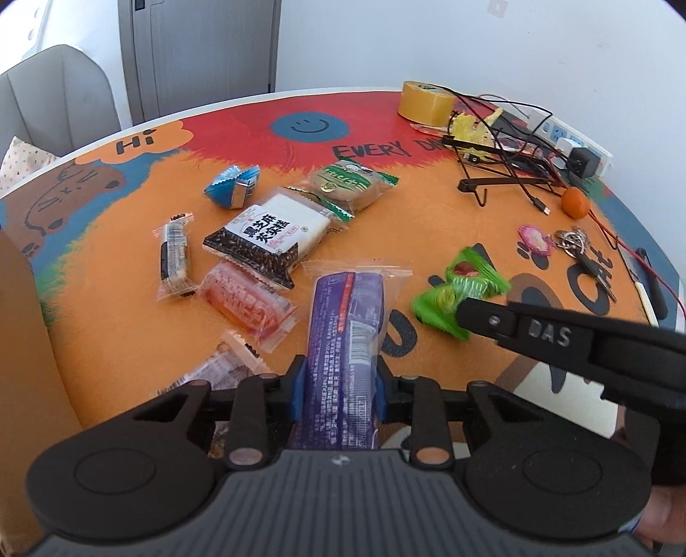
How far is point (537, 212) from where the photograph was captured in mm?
312

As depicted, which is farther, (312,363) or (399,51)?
(399,51)

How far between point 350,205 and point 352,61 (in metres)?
1.13

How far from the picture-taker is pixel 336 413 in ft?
0.38

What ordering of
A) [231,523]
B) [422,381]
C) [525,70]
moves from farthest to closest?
1. [525,70]
2. [422,381]
3. [231,523]

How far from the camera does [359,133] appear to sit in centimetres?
35.1

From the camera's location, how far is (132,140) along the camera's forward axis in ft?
0.99

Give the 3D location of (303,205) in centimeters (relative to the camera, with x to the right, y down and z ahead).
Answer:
(-2.5, -5.8, 22.0)

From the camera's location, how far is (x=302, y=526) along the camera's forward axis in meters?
0.04

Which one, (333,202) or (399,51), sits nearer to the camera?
(333,202)

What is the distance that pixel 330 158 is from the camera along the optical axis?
307 mm

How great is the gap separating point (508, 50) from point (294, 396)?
849 millimetres

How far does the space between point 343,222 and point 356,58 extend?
1124 millimetres

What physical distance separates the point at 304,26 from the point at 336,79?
41.2 centimetres

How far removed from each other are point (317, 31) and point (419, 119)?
1174 mm

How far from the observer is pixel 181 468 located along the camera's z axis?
5.1cm

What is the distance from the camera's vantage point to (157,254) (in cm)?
20.5

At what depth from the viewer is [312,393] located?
12.2 centimetres

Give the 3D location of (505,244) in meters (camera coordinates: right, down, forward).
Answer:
(0.154, -0.040, 0.265)

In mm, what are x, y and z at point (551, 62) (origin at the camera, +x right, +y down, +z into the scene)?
(471, -498, 452)

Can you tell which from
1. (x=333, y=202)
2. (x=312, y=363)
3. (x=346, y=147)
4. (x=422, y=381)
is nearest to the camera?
(x=422, y=381)

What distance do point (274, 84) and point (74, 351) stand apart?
1.97 m

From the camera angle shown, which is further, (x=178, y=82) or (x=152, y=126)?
(x=178, y=82)
